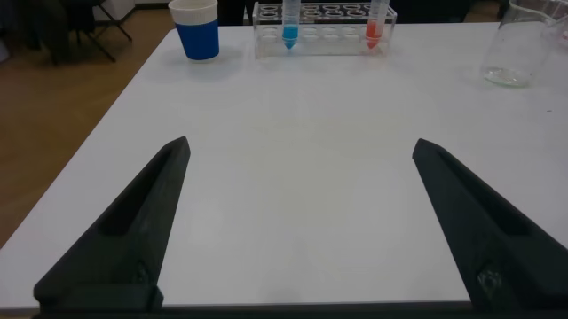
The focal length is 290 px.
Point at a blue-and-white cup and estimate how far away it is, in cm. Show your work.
Pixel: (193, 12)
Edge pixels: (178, 31), (218, 29)
Size in pixels = sqrt((218 - 178)^2 + (31 - 29)^2) = 40 px
Physical size ≈ 6.3 cm
Distance = focal length * physical size / size in pixels = 290 * 6.3 / 40 = 45.7 cm
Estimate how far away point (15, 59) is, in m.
2.172
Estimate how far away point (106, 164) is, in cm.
32.4
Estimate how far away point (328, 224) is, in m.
0.265
